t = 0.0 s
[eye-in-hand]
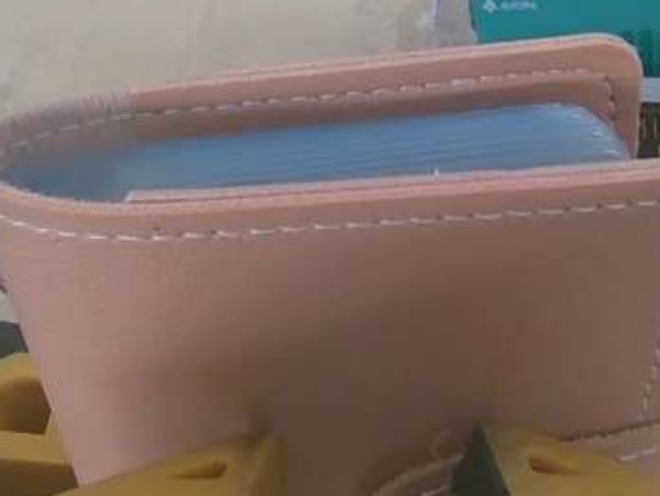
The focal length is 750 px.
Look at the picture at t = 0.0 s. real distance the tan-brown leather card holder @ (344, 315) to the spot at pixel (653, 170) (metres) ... 0.033
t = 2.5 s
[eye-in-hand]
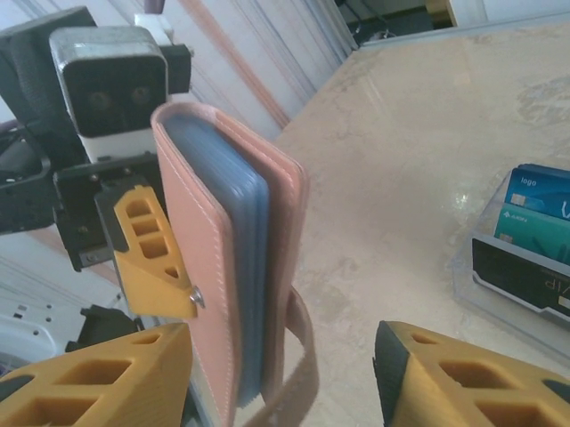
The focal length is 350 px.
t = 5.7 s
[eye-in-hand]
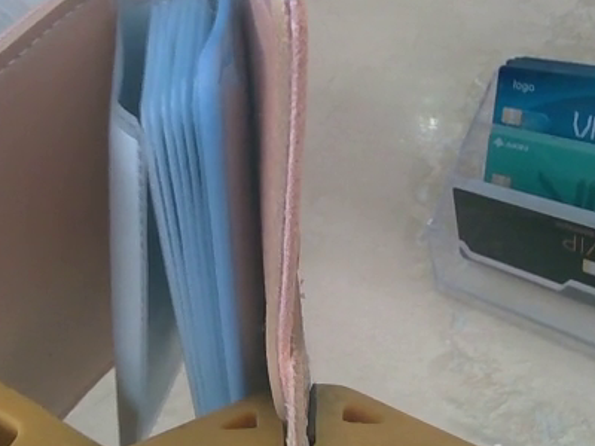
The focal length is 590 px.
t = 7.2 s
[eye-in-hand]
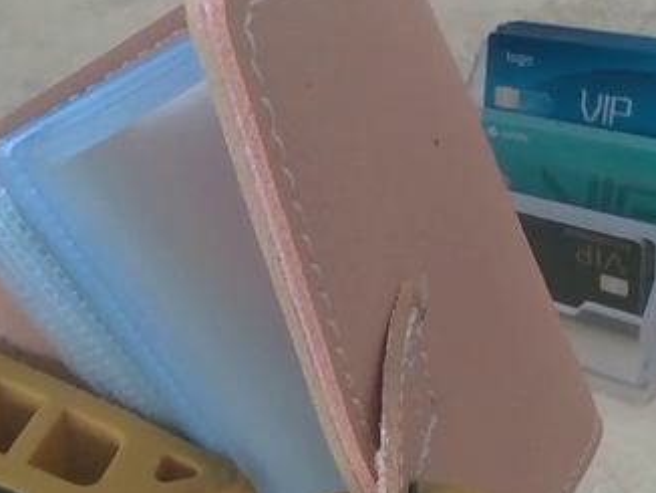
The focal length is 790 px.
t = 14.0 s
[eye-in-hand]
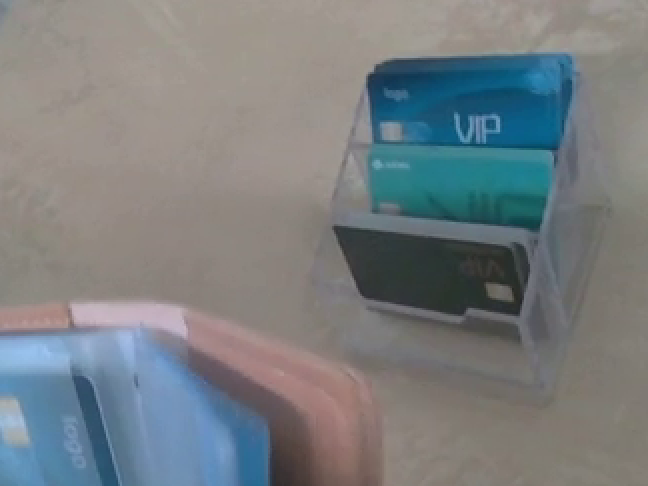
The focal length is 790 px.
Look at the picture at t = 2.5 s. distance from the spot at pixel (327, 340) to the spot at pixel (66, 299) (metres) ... 0.594
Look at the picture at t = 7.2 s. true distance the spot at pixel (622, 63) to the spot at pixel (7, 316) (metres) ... 0.250
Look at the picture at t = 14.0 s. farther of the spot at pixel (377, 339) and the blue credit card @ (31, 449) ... spot at pixel (377, 339)
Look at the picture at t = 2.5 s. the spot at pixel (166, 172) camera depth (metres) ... 0.115
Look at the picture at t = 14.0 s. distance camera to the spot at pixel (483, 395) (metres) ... 0.336
